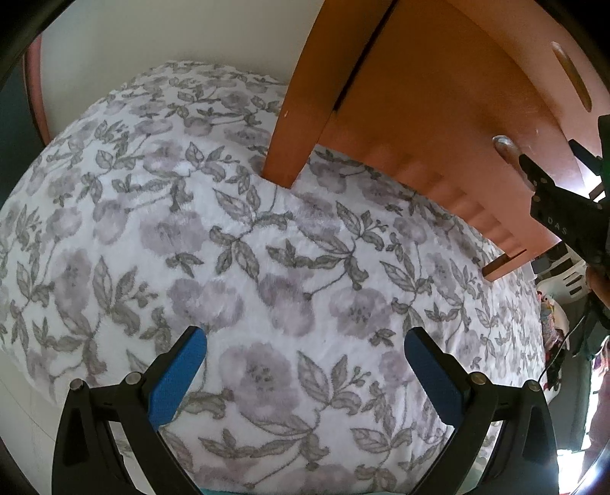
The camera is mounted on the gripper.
Prompt: How far is the floral bedspread @ 236,243 to the spot at 416,162?
Response: 8.0 inches

Prompt: How far is the spot at 238,442 located from the spot at 227,176?
Response: 11.0 inches

Prompt: Is the floral bedspread @ 236,243 more in the foreground than the spot at 134,327?
Response: nope

Prompt: How far from the camera would you say the spot at 238,442 is?
Response: 5.9 inches

Prompt: Estimate the real-world distance between the spot at 414,163 and the spot at 441,308.
Response: 7.9 inches

Prompt: Is it the case that the spot at 227,176 is closer to the camera than the spot at 392,373?
Response: nope

Prompt: I'm trying to figure out if the spot at 441,308 or the spot at 414,163 is closer to the camera. Which?
Response: the spot at 414,163

Prompt: The spot at 416,162 — depth?
Response: 8.1 inches

